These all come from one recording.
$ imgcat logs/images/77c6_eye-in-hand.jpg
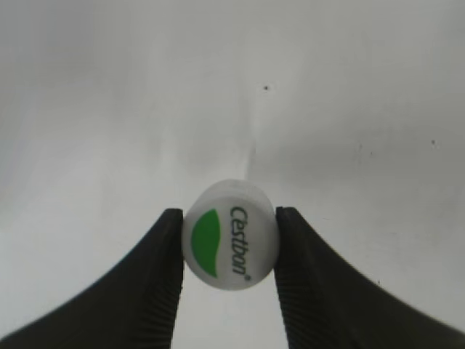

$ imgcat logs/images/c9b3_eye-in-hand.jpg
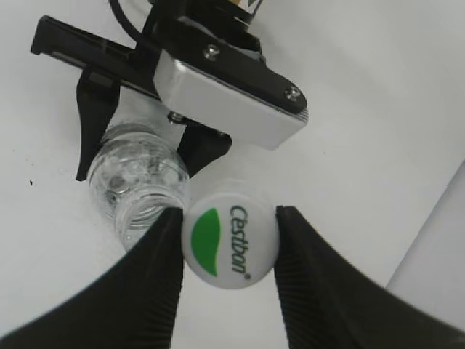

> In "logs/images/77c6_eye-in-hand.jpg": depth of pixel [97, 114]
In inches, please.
5.7
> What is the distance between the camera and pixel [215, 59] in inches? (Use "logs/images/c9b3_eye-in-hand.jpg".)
5.6
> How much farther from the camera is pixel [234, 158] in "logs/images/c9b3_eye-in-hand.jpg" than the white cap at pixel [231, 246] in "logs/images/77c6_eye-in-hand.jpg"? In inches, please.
9.4
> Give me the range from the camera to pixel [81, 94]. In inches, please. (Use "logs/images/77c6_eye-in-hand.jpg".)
5.6
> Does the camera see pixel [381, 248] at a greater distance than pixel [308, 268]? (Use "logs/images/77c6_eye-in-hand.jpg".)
yes
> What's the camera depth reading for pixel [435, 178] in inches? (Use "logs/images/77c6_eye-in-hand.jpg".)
5.5
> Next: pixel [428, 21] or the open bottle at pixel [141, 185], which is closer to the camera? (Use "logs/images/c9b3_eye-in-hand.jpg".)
open bottle at pixel [141, 185]
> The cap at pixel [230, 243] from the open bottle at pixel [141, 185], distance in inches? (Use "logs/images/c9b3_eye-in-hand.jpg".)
3.9
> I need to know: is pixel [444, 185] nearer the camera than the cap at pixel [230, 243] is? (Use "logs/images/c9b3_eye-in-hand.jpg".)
no
